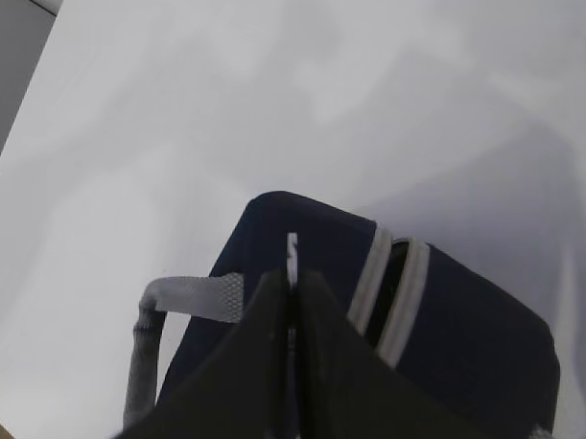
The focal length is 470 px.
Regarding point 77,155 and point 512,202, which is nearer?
point 512,202

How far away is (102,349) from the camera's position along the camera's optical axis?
0.47 meters

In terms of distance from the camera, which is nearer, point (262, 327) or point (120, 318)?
point (262, 327)

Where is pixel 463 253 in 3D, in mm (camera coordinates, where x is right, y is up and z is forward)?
(116, -23, 321)

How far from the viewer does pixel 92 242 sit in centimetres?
51.7

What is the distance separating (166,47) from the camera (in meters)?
0.53

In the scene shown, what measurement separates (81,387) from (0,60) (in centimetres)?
84.9

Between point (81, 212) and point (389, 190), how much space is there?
14.35 inches

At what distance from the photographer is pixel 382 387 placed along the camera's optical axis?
0.07 meters

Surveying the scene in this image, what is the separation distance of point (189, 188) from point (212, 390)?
406 mm

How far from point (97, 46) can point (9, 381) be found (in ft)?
1.36

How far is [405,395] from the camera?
0.07 m

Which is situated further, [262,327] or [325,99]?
[325,99]

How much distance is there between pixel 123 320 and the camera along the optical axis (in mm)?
467

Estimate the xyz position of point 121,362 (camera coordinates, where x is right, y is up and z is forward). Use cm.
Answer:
(-16.3, -13.6, 45.5)

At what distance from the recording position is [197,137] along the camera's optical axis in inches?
18.64

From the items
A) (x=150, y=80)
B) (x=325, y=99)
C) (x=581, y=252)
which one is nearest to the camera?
(x=581, y=252)

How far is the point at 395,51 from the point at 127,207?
313mm

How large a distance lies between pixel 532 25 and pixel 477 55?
3.9 cm

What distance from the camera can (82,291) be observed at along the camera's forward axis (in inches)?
19.98

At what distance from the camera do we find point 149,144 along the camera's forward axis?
19.98 inches

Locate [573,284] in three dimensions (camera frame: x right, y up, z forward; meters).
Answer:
(0.168, -0.039, 0.286)

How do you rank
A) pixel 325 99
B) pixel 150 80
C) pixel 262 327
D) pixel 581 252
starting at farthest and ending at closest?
pixel 150 80 → pixel 325 99 → pixel 581 252 → pixel 262 327
